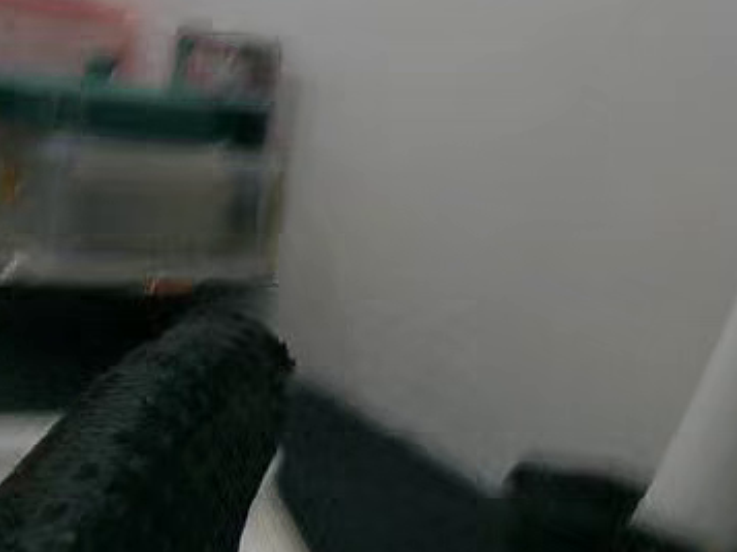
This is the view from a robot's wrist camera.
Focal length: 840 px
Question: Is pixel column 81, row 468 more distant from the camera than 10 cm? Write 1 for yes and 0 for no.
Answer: 0

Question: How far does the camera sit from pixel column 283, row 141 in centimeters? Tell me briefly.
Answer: That's 104.1 cm.

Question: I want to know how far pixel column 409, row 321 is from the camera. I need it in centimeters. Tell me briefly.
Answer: I'd say 87.4 cm.

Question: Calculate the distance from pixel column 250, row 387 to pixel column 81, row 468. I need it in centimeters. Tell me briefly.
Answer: About 2.8 cm, straight-line.

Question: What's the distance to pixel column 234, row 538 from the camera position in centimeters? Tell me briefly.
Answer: 8.8 cm.

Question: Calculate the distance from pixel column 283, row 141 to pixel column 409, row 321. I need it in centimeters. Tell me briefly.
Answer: About 30.4 cm.

